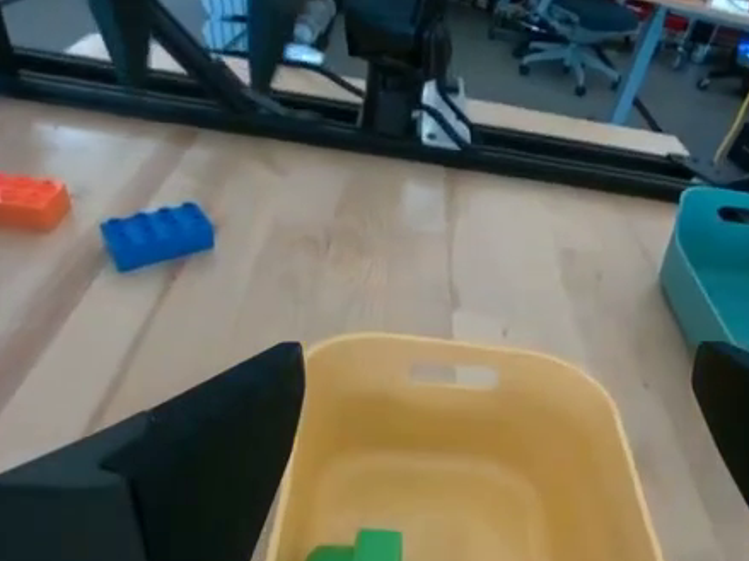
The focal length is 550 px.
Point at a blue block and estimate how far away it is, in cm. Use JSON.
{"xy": [154, 237], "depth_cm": 35.2}
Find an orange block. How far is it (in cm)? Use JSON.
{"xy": [12, 200], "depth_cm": 35.2}
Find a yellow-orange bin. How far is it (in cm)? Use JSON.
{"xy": [461, 451], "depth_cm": 27.6}
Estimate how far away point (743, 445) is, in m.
0.090
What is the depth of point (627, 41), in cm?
364.7
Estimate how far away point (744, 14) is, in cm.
200.3
